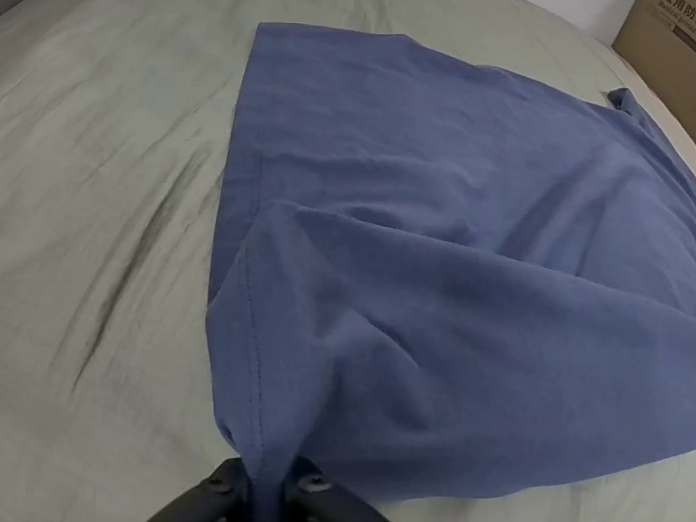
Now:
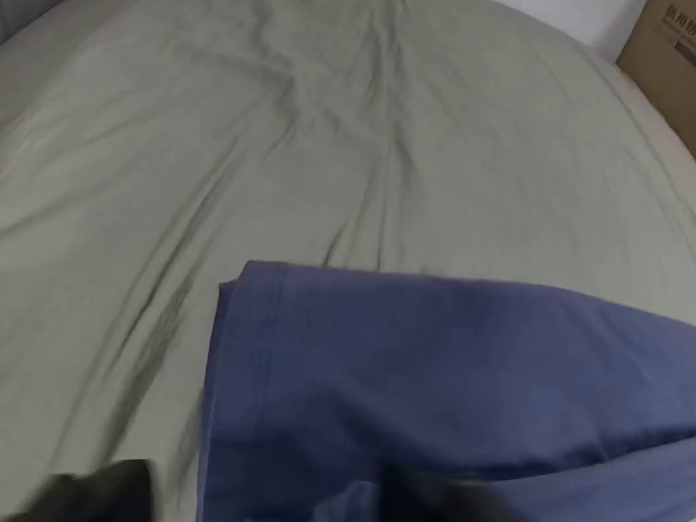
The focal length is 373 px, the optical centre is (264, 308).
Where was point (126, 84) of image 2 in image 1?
[84, 73]
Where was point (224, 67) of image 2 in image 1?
[193, 50]
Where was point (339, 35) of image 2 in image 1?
[324, 13]
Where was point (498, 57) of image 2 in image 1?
[496, 38]
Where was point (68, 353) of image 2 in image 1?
[3, 398]
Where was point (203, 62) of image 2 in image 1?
[171, 45]
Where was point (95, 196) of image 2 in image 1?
[38, 204]
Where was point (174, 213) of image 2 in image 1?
[125, 221]
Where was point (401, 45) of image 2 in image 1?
[392, 24]
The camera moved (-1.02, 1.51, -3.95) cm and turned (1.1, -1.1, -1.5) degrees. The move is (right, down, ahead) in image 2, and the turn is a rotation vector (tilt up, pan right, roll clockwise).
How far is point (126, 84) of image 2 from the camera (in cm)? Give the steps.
Same point in image 1: (84, 73)
Lens distortion: too large to triangulate
Depth ≈ 29.0 cm
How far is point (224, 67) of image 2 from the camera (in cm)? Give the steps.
Same point in image 1: (193, 50)
Lens distortion: too large to triangulate
Depth ≈ 30.2 cm
